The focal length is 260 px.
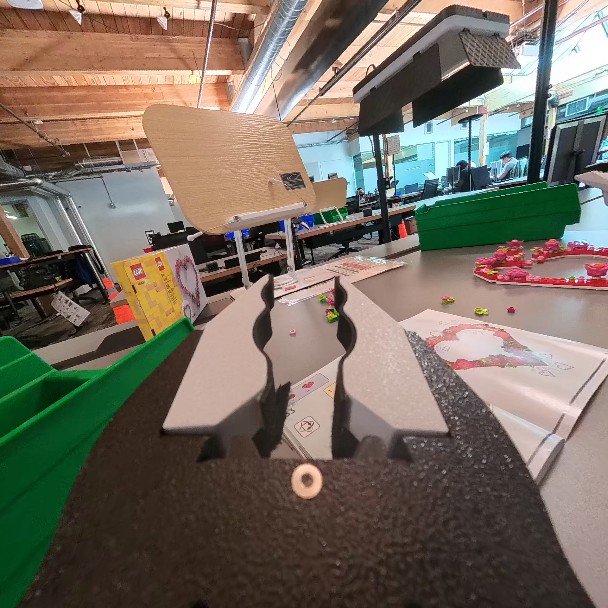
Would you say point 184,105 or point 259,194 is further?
point 184,105

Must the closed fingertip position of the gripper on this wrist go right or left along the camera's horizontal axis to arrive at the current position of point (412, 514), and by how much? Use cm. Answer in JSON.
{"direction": "right", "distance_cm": 1.9}

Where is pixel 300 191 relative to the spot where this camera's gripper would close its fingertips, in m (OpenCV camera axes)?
(-0.008, -0.260, 0.469)

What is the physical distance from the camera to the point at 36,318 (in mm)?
4381

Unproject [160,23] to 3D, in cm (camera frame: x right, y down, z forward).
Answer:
(-167.9, -327.4, 297.5)

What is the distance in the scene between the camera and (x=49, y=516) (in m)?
0.11

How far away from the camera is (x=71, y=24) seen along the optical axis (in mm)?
2956

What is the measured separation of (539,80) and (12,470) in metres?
1.93

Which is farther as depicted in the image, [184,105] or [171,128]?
[184,105]

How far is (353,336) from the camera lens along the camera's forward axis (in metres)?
0.09

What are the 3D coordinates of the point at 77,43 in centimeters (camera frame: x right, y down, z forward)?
(-273.6, -314.9, 308.5)

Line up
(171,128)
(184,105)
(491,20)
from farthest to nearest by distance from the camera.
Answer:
(184,105), (491,20), (171,128)

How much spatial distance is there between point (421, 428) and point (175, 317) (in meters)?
0.42

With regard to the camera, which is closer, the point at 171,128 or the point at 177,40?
the point at 171,128

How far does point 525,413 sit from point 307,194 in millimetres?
591

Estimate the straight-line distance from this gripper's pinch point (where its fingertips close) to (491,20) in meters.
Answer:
0.72

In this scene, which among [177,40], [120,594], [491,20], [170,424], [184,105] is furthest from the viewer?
[184,105]

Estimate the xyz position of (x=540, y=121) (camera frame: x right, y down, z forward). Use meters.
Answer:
(1.115, -0.862, 1.205)

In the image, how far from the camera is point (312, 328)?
365 mm

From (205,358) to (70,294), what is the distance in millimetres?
6362

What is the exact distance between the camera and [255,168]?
0.54 metres

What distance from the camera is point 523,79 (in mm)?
4987

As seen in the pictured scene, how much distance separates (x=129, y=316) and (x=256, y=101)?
424.8 centimetres

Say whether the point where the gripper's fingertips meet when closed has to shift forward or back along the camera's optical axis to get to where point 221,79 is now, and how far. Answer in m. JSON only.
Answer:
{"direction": "forward", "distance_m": 4.562}

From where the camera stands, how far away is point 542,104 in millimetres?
1183

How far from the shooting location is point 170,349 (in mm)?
176

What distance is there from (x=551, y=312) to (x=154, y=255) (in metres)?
0.52
